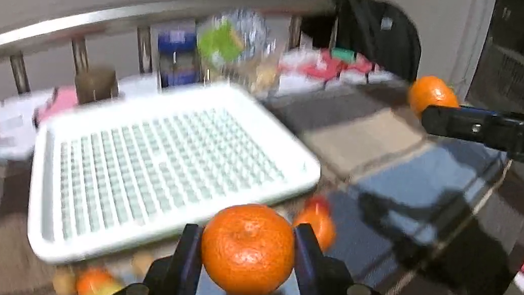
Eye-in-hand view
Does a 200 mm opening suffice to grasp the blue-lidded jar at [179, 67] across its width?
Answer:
Yes
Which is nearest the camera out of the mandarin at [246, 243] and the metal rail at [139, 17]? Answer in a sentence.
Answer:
In this photo, of the mandarin at [246, 243] and the metal rail at [139, 17], the one closer to the camera is the mandarin.
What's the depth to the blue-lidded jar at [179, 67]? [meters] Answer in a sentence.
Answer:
From the viewpoint of this photo, the blue-lidded jar at [179, 67] is 0.464 m away.
